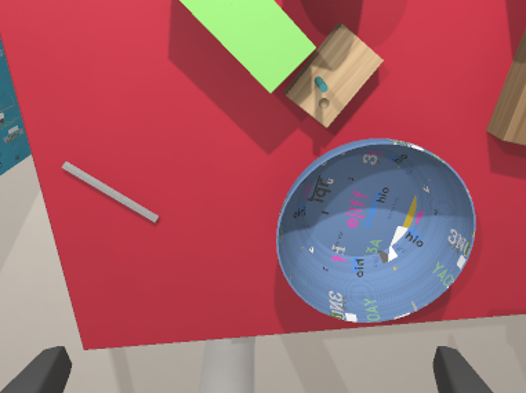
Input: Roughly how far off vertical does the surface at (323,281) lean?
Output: Around 25°
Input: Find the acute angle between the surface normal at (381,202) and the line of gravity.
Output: Around 0°
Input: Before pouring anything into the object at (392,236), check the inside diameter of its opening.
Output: Around 14cm
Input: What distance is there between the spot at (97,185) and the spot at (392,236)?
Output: Around 23cm
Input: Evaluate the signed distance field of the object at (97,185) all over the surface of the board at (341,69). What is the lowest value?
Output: Around 14cm
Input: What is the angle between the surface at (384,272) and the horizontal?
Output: Around 57°
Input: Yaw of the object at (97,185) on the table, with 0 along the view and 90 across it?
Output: Around 54°
